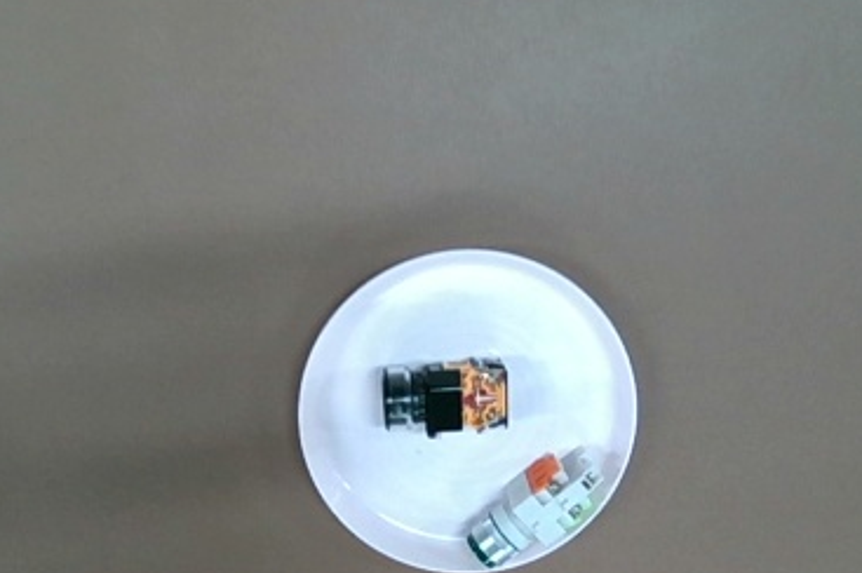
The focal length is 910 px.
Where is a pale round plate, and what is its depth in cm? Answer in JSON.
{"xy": [407, 491], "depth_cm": 52.9}
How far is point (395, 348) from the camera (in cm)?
50.5
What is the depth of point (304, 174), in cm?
48.1
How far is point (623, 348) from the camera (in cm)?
49.4
